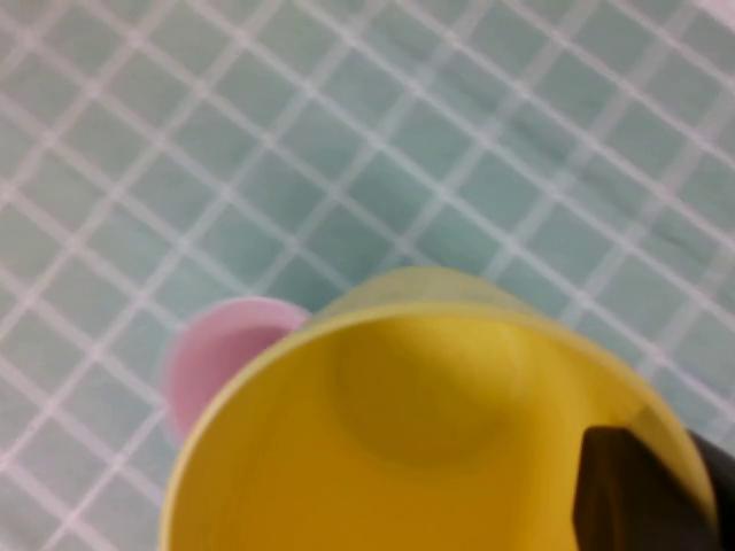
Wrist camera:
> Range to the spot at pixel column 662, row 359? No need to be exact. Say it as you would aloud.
Sixteen inches
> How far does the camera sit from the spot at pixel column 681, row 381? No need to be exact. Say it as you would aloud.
Sixteen inches
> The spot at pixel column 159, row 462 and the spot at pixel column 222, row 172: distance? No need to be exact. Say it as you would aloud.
Seven inches
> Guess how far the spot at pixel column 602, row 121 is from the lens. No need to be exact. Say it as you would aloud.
Sixteen inches
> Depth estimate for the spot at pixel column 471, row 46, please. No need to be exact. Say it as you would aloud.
Seventeen inches
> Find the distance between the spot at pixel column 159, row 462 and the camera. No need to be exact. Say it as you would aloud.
Fifteen inches
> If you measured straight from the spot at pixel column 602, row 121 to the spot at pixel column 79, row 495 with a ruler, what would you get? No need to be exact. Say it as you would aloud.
Fifteen inches
